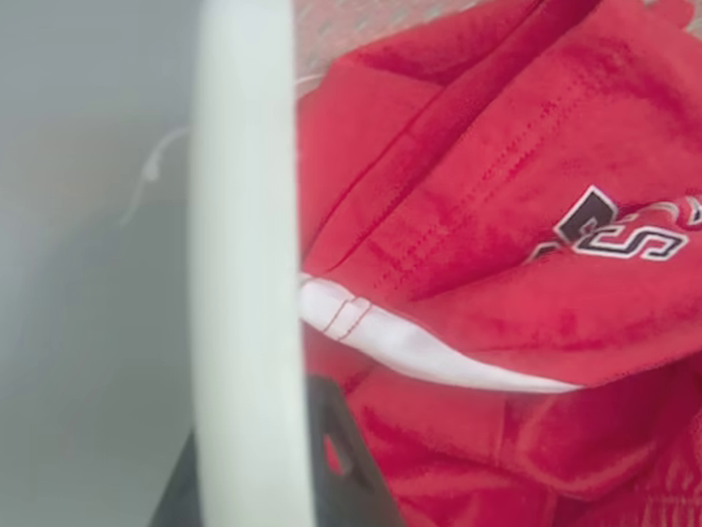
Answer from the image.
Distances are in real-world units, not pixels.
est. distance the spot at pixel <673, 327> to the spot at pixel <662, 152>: 6.0 cm
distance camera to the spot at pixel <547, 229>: 21.1 cm
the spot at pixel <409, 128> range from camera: 21.1 cm
